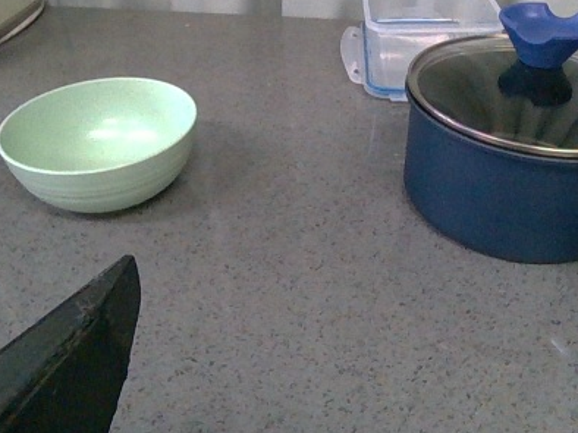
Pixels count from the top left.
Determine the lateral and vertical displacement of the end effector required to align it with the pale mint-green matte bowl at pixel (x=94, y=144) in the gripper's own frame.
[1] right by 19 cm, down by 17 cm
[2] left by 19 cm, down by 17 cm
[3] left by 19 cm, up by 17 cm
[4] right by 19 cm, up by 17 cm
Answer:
2
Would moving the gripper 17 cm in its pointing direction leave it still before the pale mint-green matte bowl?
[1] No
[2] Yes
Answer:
2
